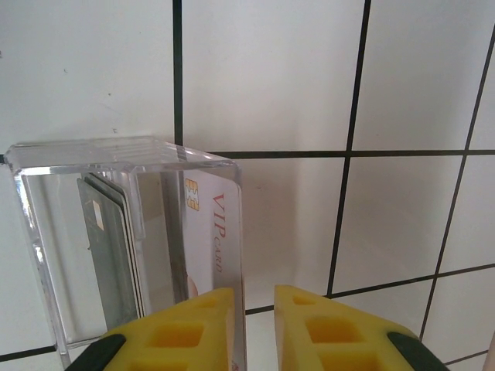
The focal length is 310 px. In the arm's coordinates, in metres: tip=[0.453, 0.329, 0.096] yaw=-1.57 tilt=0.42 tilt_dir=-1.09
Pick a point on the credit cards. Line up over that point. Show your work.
Credit cards: at (205, 233)
Where the gripper would land: (238, 278)
Error right in the image ≈ -0.008 m
Error up in the image ≈ 0.013 m
Image right, in the arm's axes = (cos(yaw), sin(yaw)) = (cos(-1.57), sin(-1.57)) = (0.001, -1.000)
Image up, in the arm's axes = (-sin(yaw), cos(yaw)) = (1.000, 0.001)
Move = error right * image right + error up * image up = -0.008 * (0.001, -1.000) + 0.013 * (1.000, 0.001) = (0.013, 0.008) m
Target = tip + move = (0.453, 0.329) + (0.013, 0.008) = (0.466, 0.337) m
Distance to move = sqrt(0.013^2 + 0.008^2) = 0.015 m
Already lined up (within 0.02 m)? 0.015 < 0.02, so yes
